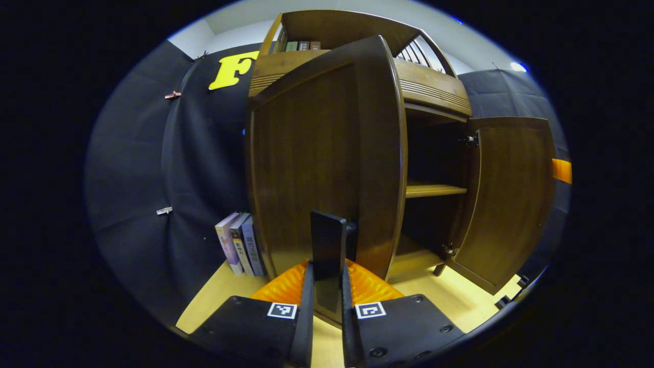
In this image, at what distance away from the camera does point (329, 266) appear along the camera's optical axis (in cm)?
9.6

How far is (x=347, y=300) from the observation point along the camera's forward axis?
0.064 metres

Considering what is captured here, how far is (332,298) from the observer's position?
0.295 ft

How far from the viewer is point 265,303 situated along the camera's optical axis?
0.185 ft

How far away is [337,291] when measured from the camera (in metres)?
0.087

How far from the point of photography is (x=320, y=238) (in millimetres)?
102

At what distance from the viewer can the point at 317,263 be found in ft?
0.342

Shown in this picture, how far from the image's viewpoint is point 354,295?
0.070 metres

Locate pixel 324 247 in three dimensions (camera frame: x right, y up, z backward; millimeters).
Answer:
(-1, -44, -99)

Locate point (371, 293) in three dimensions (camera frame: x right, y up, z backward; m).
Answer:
(0.025, -0.067, -0.071)

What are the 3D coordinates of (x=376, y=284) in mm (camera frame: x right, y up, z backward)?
(30, -66, -78)

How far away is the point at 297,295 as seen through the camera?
0.237 ft
